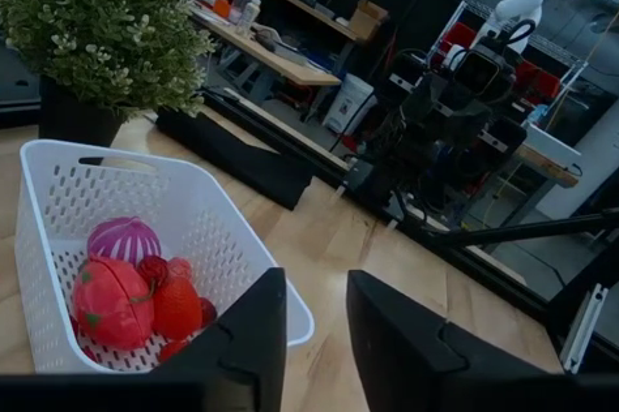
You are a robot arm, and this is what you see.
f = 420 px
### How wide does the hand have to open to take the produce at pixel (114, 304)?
Maybe 50 mm.

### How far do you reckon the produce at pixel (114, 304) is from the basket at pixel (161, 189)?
Estimated: 127 mm.

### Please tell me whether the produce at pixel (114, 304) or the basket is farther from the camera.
The basket is the farther one.

